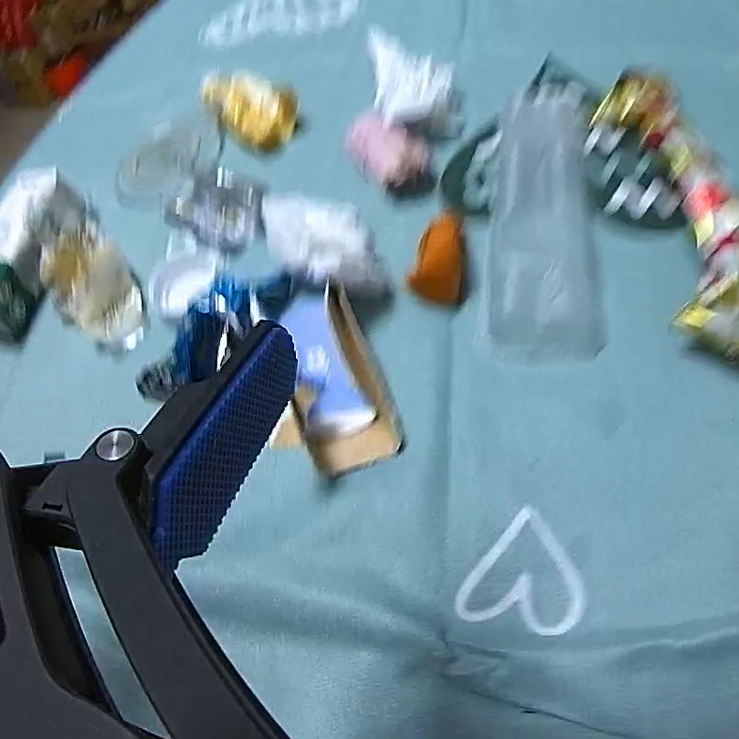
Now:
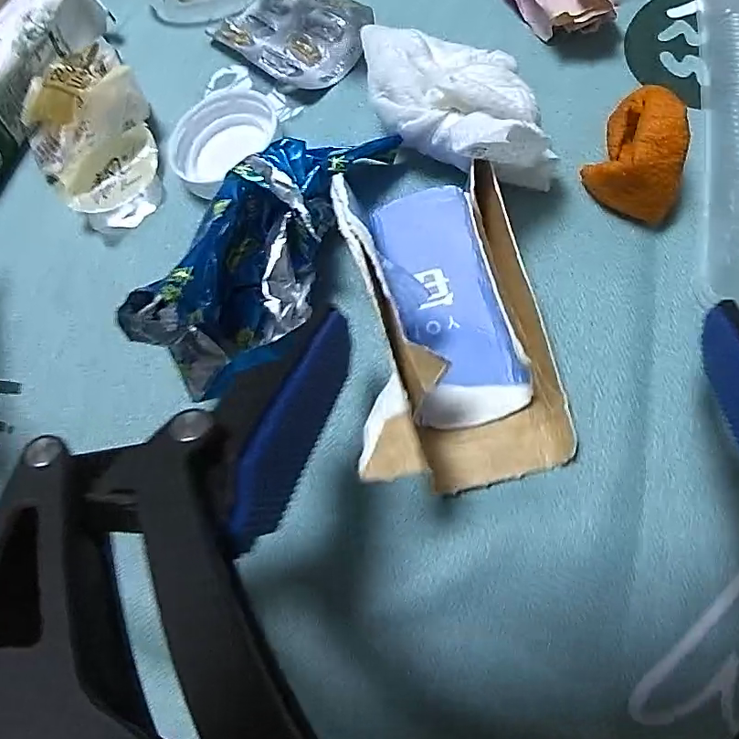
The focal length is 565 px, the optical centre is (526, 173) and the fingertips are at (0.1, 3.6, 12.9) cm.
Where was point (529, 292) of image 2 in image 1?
[368, 354]
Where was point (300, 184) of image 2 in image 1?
[233, 307]
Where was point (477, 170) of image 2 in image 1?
[331, 285]
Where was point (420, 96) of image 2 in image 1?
[297, 243]
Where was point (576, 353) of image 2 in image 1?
[404, 389]
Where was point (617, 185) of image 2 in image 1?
[421, 284]
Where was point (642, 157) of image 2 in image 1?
[429, 265]
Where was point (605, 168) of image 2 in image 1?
[411, 274]
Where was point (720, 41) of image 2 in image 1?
[503, 168]
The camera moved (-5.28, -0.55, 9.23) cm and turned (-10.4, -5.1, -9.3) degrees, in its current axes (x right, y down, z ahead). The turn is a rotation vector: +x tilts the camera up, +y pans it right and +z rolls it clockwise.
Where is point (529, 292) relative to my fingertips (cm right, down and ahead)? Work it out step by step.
Same point in image 1: (368, 354)
Lens distortion: too large to triangulate
Depth by eye ≈ 13.7 cm
Right of the camera = (x - centre x) * depth / focal length = (529 - 526) * 13.7 / 565 = 0.1 cm
Down from the camera = (y - centre y) * depth / focal length = (292 - 173) * 13.7 / 565 = 2.9 cm
Offset = (right, down, depth) - fingertips = (0.1, 2.9, 13.7) - (0.1, 3.6, 12.9) = (0.0, -0.7, 0.8) cm
Would the fingertips close on that exact spot? maybe
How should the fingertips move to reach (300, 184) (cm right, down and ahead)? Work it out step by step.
Same point in image 1: (233, 307)
Lens distortion: too large to triangulate
Depth by eye ≈ 13.7 cm
Right of the camera ≈ -5.8 cm
Down from the camera ≈ 0.3 cm
Offset = (right, down, depth) - fingertips = (-5.8, 0.3, 13.7) - (0.1, 3.6, 12.9) = (-5.9, -3.3, 0.8) cm
Would the fingertips close on that exact spot? no
